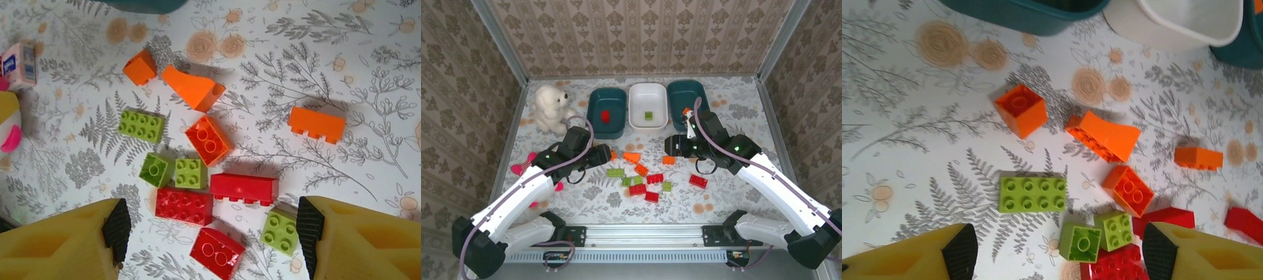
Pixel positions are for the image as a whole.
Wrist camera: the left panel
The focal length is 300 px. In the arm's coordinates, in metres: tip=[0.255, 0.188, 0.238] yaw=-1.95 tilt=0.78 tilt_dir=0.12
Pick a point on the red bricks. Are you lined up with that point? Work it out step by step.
Red bricks: at (184, 206)
Spot straight below the gripper: (308, 180)
Gap right in the image: about -0.131 m
Gap up in the image: about -0.027 m
Image right, in the arm's axes = (cos(yaw), sin(yaw)) = (cos(-1.95), sin(-1.95)) = (-0.370, -0.929)
Image up, in the arm's axes = (-sin(yaw), cos(yaw)) = (0.929, -0.370)
Move = gap right * image right + gap up * image up = -0.131 * (-0.370, -0.929) + (-0.027) * (0.929, -0.370) = (0.023, 0.132) m
Target = tip + move = (0.255, 0.188) + (0.023, 0.132) = (0.278, 0.320) m
Distance to move = sqrt(0.023^2 + 0.132^2) = 0.134 m
Lined up (within 0.02 m)? 0.134 >= 0.02, so no
